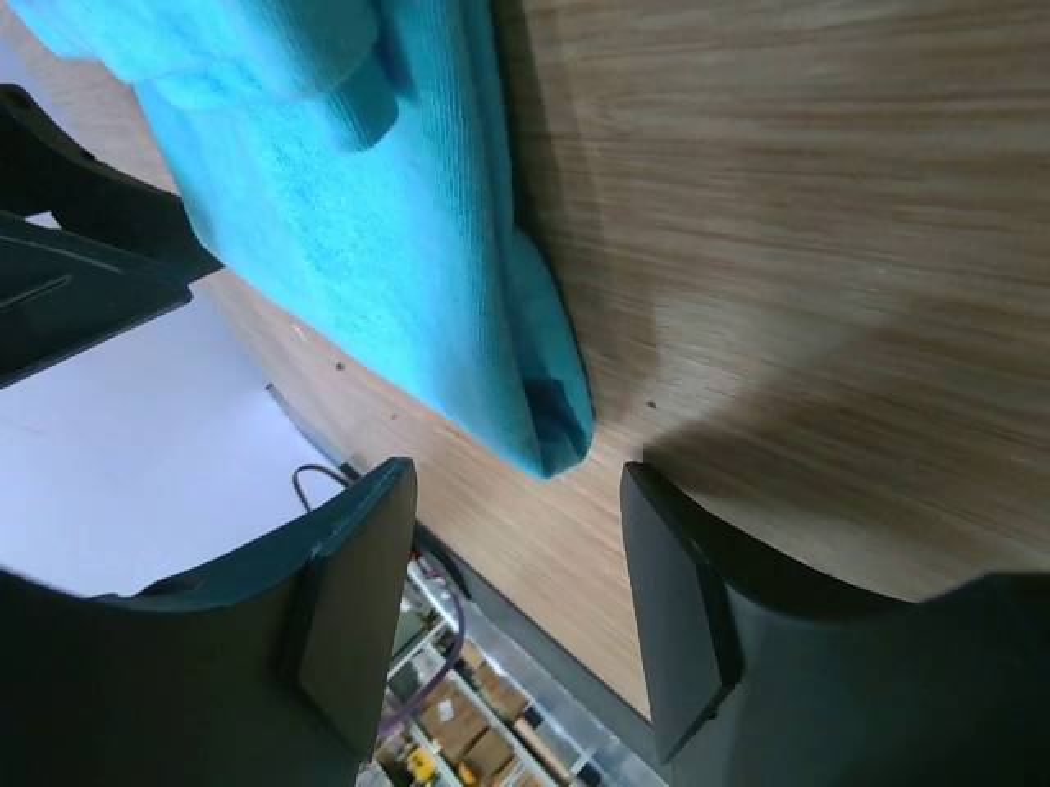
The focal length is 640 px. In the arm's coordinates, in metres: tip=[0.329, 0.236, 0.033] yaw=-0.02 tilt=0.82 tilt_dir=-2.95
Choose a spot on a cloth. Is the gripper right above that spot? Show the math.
Cloth: pixel (402, 204)
Spot straight below the gripper: (576, 417)
Error right in the picture ~ -0.030 m
Error up in the picture ~ 0.060 m
Picture right, in the arm's axes = (cos(yaw), sin(yaw)) = (cos(-0.02), sin(-0.02)) = (1.000, -0.020)
Picture up, in the arm's axes = (-sin(yaw), cos(yaw)) = (0.020, 1.000)
Move = error right * picture right + error up * picture up = -0.030 * (1.000, -0.020) + 0.060 * (0.020, 1.000) = (-0.029, 0.061) m
Goal = tip + move = (0.329, 0.236) + (-0.029, 0.061) = (0.300, 0.297) m
Distance to move = sqrt((-0.029)**2 + 0.061**2) = 0.068 m
Lined up (within 0.02 m)? 0.068 >= 0.02, so no
